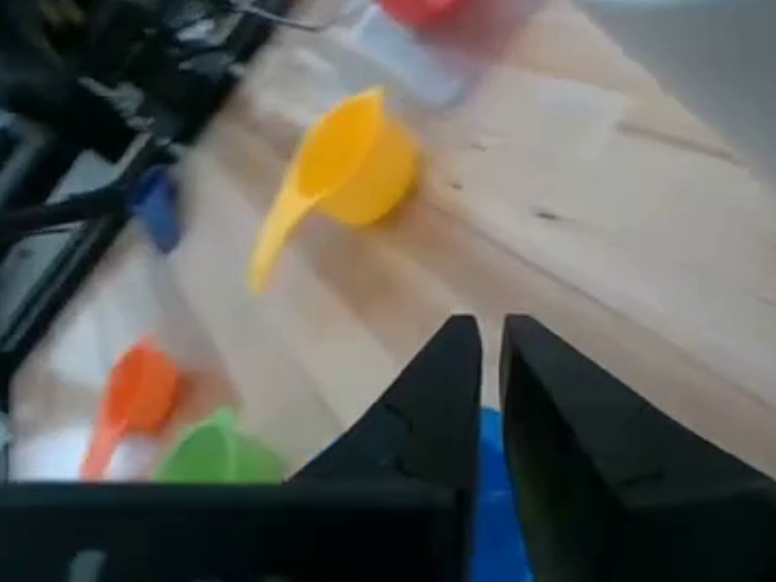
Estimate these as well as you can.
which way should the gripper go, right or left, to give the yellow cup more room?

Right

Can you tell me whether moving the gripper 0.4 m forward would bring its fingertips beyond the yellow cup?

Yes

